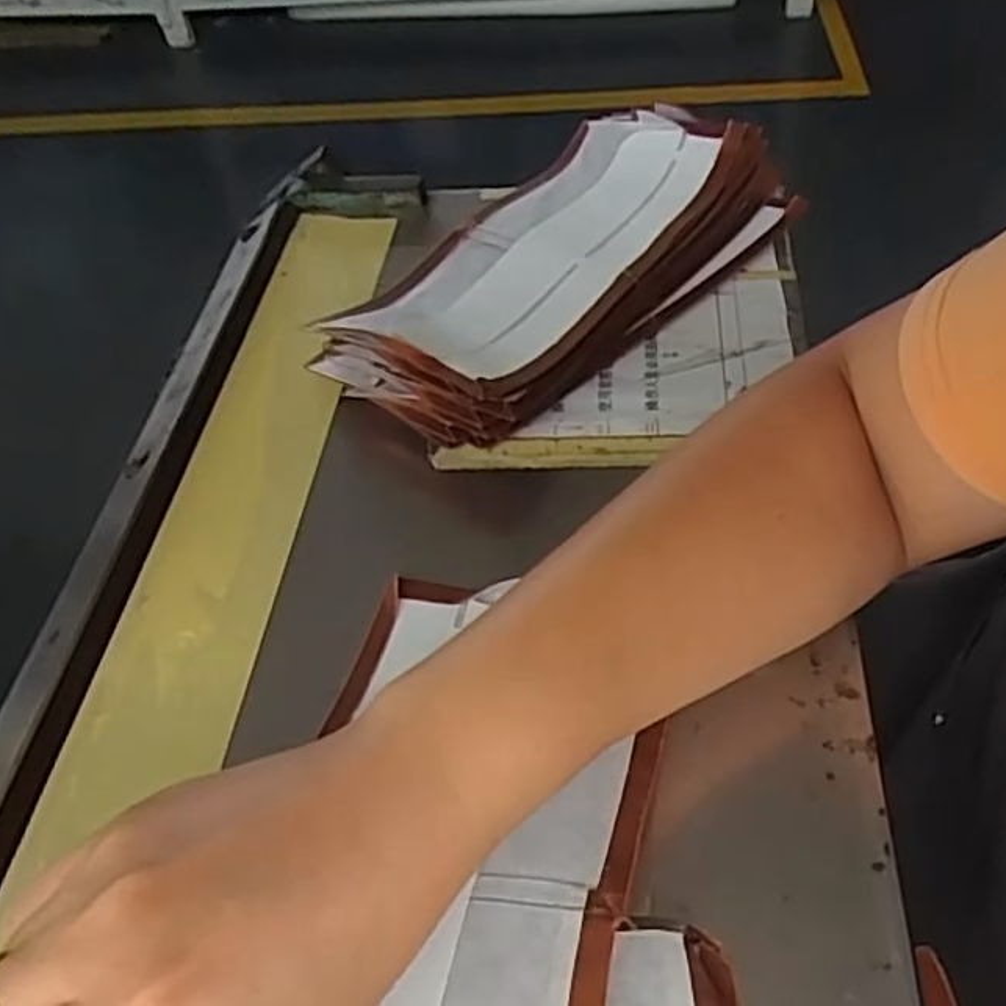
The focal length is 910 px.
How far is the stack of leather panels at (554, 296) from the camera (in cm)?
45.8
